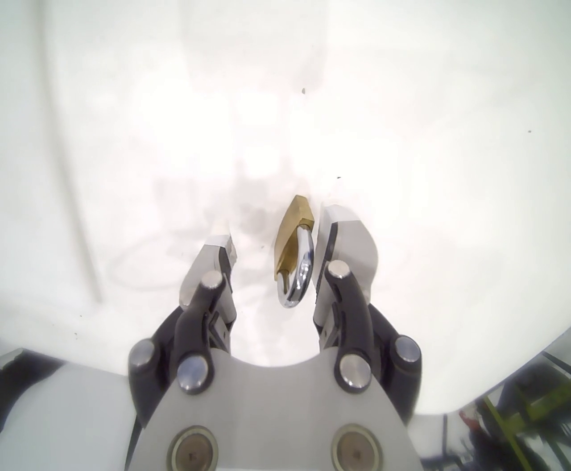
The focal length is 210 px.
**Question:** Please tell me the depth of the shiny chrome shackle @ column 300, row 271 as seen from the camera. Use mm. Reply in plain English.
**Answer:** The camera is separated from the shiny chrome shackle @ column 300, row 271 by 88 mm.

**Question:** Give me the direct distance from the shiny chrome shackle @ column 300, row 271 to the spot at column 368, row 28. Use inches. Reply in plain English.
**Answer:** The distance of the shiny chrome shackle @ column 300, row 271 from the spot at column 368, row 28 is about 4.6 in.

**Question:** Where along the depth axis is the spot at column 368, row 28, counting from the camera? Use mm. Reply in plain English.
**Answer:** The spot at column 368, row 28 lies at roughly 95 mm from the camera.

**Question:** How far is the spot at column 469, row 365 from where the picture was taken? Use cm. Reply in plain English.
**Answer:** The distance from the camera to the spot at column 469, row 365 is 23.8 cm.

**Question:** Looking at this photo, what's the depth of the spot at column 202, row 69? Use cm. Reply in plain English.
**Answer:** From the lens, the spot at column 202, row 69 is about 10.2 cm away.

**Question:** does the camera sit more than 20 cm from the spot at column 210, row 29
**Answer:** no

